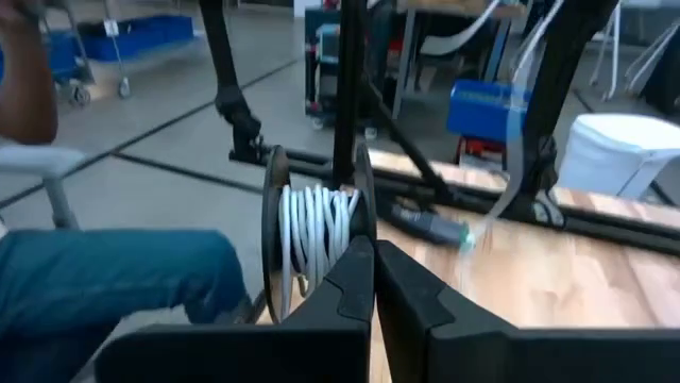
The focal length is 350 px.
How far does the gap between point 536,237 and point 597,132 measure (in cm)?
122.2

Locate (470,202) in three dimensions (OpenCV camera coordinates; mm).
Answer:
(258, 18, 689)

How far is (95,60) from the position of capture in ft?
10.776

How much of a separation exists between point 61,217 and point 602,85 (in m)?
5.224

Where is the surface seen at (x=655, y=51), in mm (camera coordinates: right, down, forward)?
(3511, -1590, 3828)

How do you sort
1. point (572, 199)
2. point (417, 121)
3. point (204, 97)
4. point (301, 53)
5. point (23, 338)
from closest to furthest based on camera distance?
point (23, 338), point (572, 199), point (417, 121), point (204, 97), point (301, 53)

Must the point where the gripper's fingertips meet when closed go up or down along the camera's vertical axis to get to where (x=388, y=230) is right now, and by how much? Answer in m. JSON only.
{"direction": "down", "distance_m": 0.049}

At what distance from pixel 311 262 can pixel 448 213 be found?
0.616 meters

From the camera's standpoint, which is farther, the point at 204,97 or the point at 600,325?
the point at 204,97

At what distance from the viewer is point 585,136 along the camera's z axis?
1541 mm

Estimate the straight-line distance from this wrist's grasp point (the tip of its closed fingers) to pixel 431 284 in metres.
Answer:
0.037

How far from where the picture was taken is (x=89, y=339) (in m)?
0.655

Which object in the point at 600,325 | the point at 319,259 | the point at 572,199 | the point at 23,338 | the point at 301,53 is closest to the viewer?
the point at 319,259

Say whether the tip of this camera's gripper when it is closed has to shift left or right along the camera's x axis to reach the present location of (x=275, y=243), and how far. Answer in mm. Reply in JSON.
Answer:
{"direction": "left", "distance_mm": 34}

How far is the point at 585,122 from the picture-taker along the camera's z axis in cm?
158.2

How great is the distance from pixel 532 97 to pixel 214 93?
132.75 inches

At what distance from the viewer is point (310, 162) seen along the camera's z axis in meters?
0.808

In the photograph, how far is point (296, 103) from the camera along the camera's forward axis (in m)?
3.226

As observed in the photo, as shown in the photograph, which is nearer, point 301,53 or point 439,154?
point 439,154

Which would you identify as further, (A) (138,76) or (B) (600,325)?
(A) (138,76)

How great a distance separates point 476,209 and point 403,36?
7.169 ft

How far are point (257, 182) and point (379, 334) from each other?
1.784 metres

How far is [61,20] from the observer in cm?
299.5

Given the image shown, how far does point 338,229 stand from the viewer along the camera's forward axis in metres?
0.118

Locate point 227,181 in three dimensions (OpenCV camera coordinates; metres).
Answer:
(-0.700, -0.076, 2.125)

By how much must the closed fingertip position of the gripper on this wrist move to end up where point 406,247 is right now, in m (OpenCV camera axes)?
(0.103, 0.075, 0.494)

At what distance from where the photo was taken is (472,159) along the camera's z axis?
216.0 centimetres
